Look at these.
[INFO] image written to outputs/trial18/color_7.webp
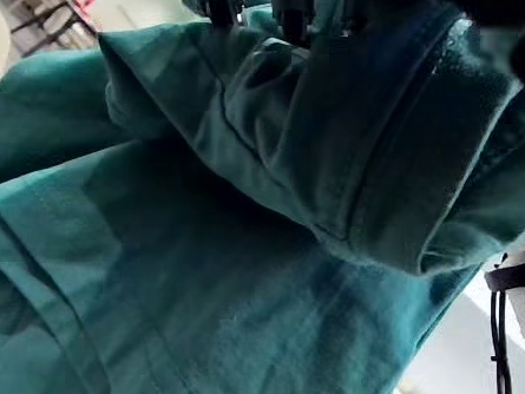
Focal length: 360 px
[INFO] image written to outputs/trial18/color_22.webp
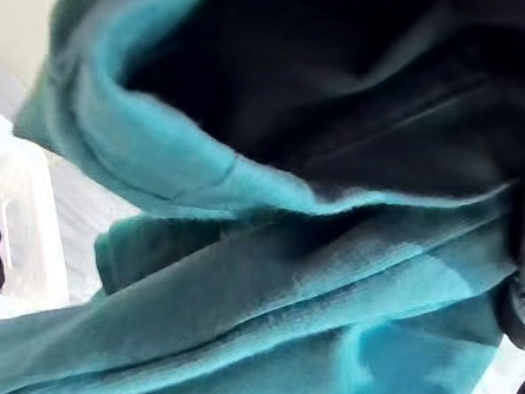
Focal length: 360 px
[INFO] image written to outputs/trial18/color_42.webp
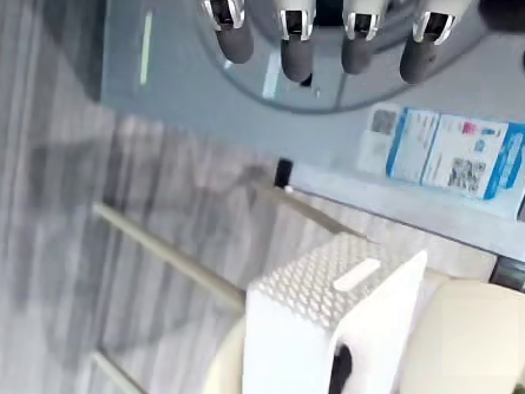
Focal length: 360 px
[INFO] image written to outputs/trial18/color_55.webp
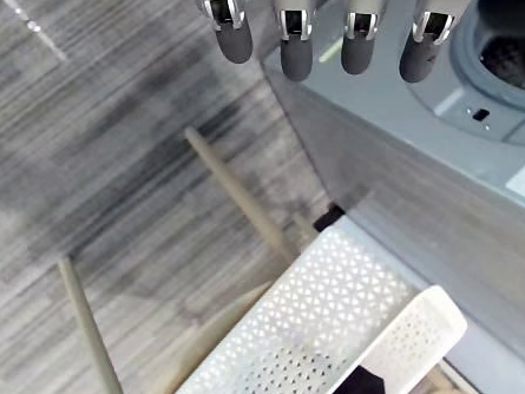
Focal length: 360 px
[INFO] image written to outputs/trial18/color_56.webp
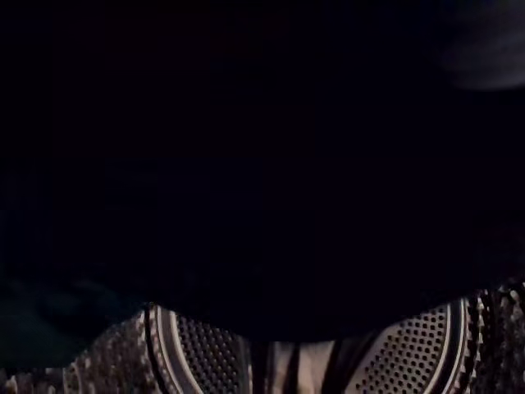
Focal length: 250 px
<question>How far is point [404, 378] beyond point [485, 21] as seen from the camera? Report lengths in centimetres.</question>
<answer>about 33.8 centimeters</answer>
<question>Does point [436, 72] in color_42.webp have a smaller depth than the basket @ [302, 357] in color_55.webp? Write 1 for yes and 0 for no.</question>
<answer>1</answer>
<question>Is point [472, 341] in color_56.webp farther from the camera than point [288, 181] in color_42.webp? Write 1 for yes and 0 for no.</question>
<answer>0</answer>
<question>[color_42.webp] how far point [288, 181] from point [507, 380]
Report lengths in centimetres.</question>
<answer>about 72.1 centimeters</answer>
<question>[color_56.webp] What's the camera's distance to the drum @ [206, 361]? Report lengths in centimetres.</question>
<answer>about 42.0 centimeters</answer>
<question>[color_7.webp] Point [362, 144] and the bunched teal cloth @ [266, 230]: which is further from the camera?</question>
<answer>the bunched teal cloth @ [266, 230]</answer>
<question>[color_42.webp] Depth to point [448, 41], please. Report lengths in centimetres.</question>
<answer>about 27.8 centimeters</answer>
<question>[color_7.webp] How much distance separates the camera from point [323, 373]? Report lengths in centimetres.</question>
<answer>about 14.7 centimeters</answer>
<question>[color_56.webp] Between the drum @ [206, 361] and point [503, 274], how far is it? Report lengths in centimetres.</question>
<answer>about 46.9 centimeters</answer>
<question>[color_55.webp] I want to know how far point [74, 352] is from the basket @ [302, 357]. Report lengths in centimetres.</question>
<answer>about 73.4 centimeters</answer>
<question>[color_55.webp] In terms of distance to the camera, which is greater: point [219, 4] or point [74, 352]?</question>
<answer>point [74, 352]</answer>
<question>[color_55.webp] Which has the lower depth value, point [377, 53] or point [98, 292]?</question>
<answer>point [377, 53]</answer>
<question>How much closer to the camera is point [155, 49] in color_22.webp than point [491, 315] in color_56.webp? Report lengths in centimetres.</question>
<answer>32.5 centimeters</answer>
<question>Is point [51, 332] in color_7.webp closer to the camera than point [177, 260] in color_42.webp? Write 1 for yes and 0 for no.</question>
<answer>1</answer>
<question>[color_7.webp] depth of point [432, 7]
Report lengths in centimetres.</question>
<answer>about 9.7 centimeters</answer>
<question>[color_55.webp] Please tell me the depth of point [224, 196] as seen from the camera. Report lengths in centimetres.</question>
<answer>about 86.4 centimeters</answer>
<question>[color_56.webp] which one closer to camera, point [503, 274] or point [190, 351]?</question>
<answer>point [503, 274]</answer>
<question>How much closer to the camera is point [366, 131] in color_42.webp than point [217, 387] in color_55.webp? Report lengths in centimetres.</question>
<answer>5.9 centimeters</answer>
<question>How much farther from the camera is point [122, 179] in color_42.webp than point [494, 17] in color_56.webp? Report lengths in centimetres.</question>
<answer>70.6 centimeters</answer>
